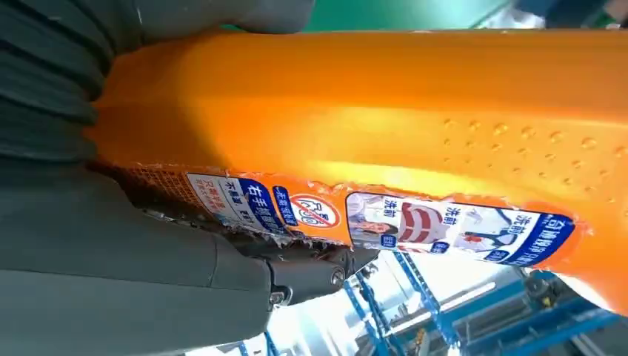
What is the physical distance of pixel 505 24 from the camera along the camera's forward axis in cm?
63.1

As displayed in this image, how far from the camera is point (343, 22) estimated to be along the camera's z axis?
15.97 inches

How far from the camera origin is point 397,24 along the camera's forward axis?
464 mm

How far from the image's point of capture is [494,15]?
58.2 centimetres

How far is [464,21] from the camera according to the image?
0.55m

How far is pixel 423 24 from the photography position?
498 millimetres

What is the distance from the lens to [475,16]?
55.6 centimetres
